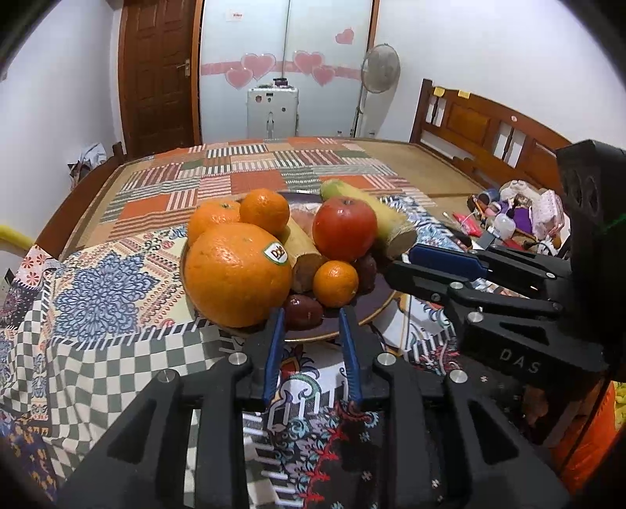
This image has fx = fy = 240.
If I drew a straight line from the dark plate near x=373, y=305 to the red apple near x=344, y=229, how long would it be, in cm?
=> 5.7cm
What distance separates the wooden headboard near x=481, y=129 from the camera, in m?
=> 0.989m
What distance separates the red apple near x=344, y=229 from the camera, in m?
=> 0.162m
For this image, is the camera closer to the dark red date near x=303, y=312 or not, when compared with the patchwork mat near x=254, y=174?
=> Yes
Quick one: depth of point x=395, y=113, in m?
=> 1.672m
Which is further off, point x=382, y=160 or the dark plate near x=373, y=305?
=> Point x=382, y=160
